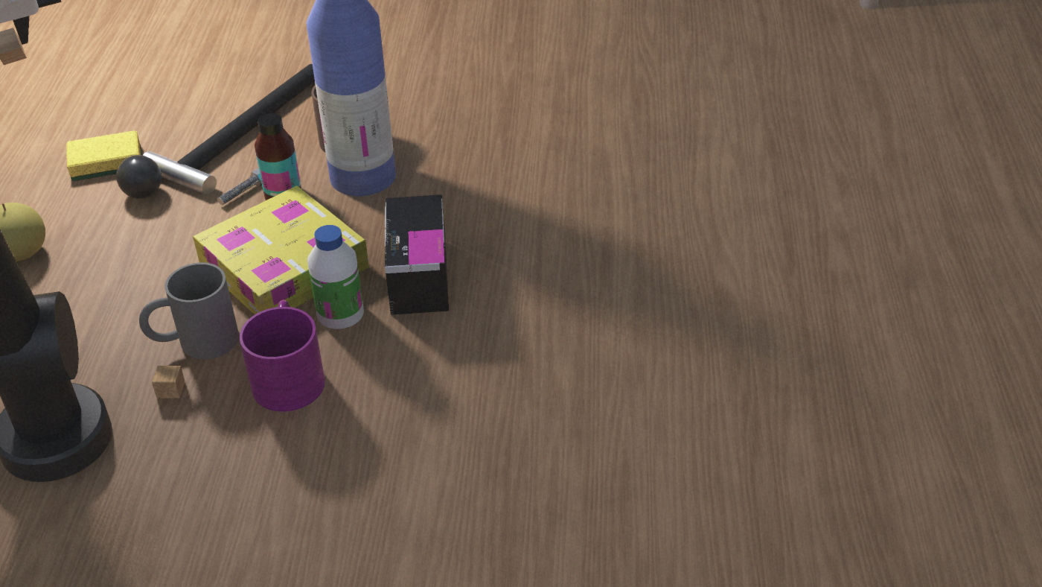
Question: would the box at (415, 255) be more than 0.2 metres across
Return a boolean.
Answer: False

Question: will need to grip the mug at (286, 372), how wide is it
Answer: About 0.08 metres.

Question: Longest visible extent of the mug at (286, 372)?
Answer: I'd say 0.11 metres.

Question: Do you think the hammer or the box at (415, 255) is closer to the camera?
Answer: Closer: the box

